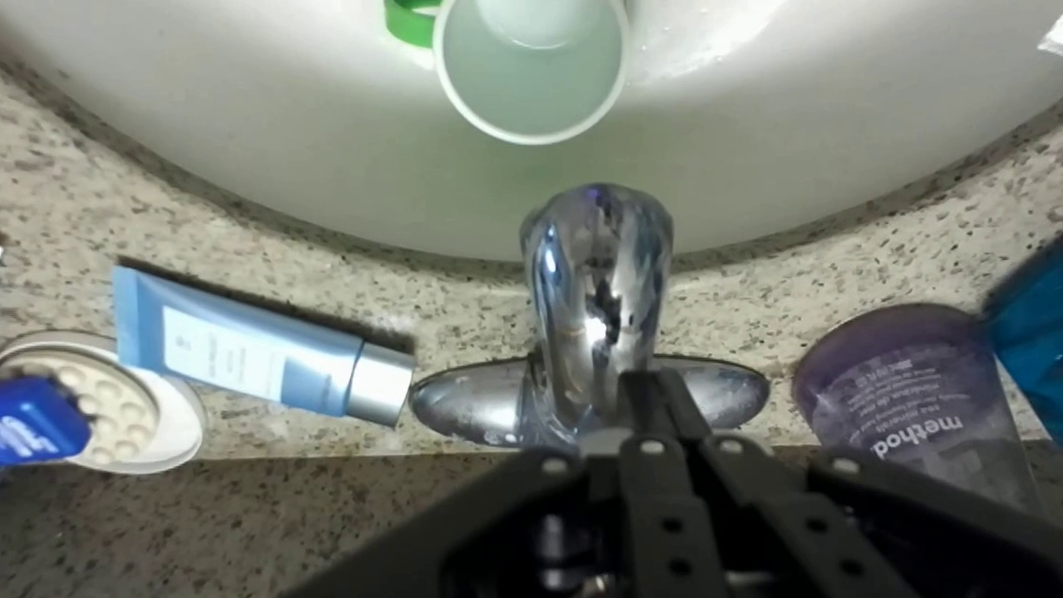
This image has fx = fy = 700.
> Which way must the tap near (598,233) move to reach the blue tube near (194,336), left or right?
left
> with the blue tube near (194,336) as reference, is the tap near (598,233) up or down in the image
up
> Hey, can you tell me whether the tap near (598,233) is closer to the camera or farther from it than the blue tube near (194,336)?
closer
